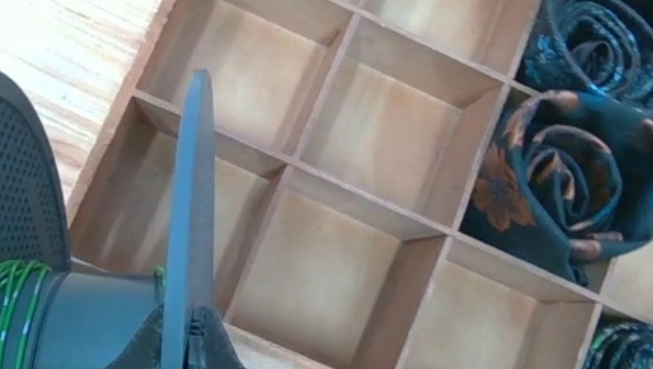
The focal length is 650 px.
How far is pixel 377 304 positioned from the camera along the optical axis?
0.35m

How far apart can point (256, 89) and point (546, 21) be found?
147 mm

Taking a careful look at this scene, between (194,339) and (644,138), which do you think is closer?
(194,339)

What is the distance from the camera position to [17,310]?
155 mm

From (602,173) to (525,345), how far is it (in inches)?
3.97

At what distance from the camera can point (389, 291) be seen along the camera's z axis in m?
0.35

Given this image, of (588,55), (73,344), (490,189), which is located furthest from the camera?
(588,55)

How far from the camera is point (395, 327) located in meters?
0.33

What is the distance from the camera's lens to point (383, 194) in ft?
1.22

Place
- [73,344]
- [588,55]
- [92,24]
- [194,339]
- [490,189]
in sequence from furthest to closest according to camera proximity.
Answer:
[588,55], [92,24], [490,189], [73,344], [194,339]

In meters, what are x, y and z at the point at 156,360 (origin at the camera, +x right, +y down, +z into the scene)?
(-0.028, 0.029, 0.102)

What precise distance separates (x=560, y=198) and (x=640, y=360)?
0.271 ft

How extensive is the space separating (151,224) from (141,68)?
0.08m

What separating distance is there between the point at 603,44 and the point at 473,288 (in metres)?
0.15

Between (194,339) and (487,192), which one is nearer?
(194,339)

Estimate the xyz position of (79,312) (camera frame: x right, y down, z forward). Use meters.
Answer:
(-0.064, 0.033, 0.160)

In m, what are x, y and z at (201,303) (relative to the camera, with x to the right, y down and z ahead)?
(-0.028, 0.027, 0.143)

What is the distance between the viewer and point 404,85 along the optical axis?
0.39 metres

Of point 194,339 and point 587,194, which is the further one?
point 587,194

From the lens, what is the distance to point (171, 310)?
10.7cm

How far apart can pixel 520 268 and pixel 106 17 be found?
25.4 cm

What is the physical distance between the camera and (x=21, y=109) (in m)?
0.19

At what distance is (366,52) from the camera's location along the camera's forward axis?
1.201 ft
